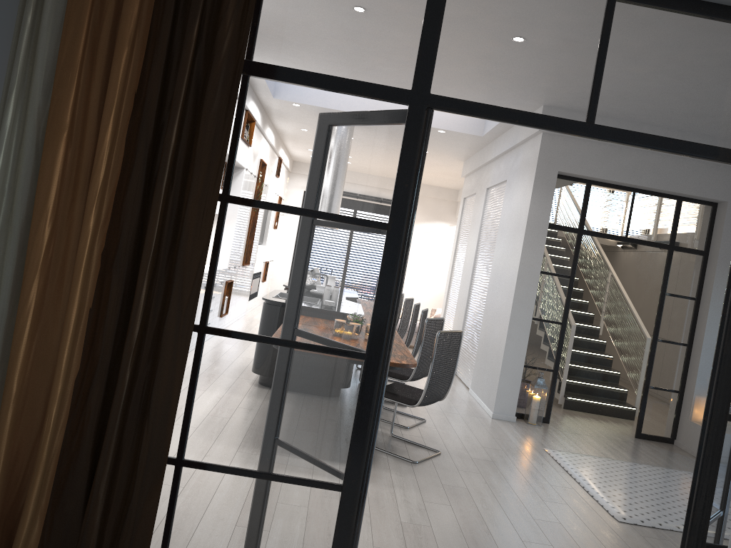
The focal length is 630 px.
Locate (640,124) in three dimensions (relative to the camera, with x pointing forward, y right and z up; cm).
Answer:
(250, 109, 52)

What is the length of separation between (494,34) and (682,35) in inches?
29.4

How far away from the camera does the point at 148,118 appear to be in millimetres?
2106

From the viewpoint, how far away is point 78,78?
2.13 m

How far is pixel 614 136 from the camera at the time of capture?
248 cm

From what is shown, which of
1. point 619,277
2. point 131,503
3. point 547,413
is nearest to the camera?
point 131,503

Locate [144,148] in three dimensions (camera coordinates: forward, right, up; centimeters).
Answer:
(211, -74, 36)

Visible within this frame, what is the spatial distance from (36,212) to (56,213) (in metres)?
0.06

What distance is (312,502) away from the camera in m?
2.47

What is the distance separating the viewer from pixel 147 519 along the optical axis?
79.0 inches

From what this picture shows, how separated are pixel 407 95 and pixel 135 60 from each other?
99 cm

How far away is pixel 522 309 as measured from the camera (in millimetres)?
6708

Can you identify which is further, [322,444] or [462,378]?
[462,378]

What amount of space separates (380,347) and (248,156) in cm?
90

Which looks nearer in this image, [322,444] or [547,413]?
[322,444]

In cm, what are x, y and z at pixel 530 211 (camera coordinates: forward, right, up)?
(670, 175, 49)

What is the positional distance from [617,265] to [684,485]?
7.72 metres

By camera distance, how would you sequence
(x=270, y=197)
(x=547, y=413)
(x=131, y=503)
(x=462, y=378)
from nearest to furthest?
(x=131, y=503) → (x=270, y=197) → (x=547, y=413) → (x=462, y=378)

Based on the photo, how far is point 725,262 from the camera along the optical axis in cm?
678

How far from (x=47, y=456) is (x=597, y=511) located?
3.71 meters

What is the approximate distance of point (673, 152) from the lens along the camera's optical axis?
249 cm

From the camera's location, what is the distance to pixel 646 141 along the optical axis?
2.49 meters
